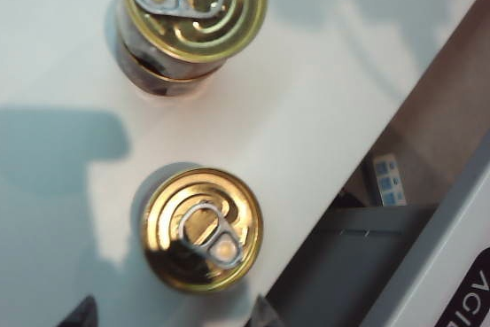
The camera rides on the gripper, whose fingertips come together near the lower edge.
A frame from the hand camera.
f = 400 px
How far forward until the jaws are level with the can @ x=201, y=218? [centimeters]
7.5
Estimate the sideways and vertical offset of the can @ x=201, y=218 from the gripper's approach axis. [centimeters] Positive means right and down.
0.3, 3.2
